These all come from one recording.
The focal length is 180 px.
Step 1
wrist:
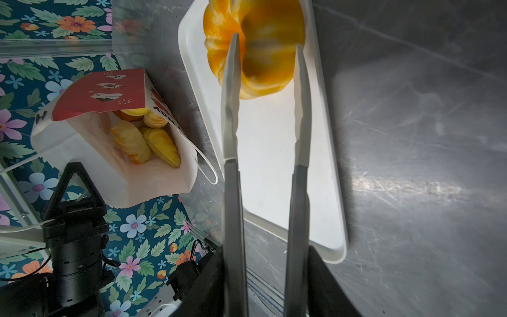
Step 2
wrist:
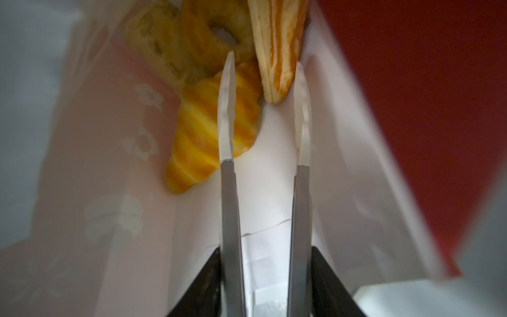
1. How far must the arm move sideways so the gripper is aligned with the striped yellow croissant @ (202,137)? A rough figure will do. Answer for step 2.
Just about 62 mm left.
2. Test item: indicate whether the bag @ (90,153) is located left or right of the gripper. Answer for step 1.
Left, judging by the image.
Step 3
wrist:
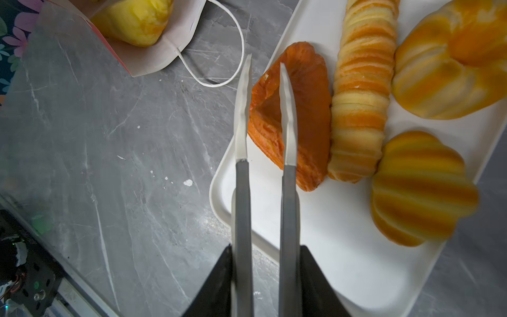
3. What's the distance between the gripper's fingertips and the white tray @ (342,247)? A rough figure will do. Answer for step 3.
124 mm in a straight line.
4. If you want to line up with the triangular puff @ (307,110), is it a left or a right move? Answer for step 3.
Right, judging by the image.
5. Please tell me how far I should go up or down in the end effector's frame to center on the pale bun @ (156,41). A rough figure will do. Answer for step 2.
Shift 103 mm up to line up.
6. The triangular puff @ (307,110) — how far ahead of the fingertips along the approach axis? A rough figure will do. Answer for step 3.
That'd be 104 mm.
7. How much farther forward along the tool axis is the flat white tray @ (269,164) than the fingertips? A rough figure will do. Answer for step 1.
143 mm ahead.
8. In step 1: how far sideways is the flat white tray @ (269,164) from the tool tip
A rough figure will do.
Should be 8 mm right.
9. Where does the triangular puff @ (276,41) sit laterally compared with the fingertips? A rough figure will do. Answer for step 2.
Estimate: 12 mm right.
